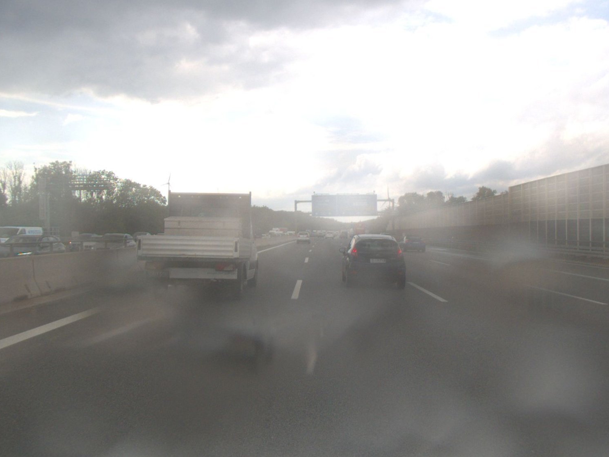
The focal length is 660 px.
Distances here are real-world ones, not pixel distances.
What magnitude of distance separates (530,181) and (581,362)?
47326 millimetres

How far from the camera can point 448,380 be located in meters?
7.02

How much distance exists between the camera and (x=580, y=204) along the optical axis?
43142 millimetres

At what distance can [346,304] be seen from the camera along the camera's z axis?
14431 millimetres

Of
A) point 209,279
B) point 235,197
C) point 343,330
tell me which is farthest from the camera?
point 235,197

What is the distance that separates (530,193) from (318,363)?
48945 millimetres

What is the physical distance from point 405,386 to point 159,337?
4222 mm

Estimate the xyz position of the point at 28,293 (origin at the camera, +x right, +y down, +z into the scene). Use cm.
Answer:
(-555, 125, 1341)

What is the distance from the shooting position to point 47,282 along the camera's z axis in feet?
47.9

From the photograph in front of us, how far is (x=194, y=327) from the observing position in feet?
34.8

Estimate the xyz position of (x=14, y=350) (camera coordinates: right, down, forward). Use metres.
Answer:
(-3.70, 1.48, 8.49)

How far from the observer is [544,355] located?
8499 millimetres

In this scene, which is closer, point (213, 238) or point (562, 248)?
point (213, 238)

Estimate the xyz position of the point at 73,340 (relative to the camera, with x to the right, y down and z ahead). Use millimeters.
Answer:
(-3185, 1469, 9176)

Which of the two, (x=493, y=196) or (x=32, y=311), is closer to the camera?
(x=32, y=311)

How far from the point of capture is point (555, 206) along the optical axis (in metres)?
47.3

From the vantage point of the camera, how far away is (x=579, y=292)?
59.4 ft

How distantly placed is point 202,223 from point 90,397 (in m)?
7.88

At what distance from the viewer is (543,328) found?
11.0 m

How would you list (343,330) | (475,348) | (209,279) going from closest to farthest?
1. (475,348)
2. (343,330)
3. (209,279)

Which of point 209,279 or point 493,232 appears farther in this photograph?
point 493,232

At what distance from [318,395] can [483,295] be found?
11648 mm

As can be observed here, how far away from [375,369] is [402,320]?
4689 millimetres
